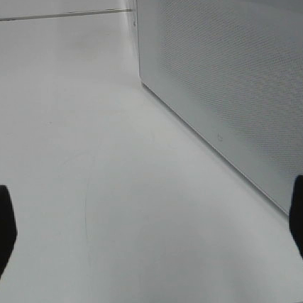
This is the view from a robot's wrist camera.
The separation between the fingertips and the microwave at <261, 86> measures 24.6 cm.
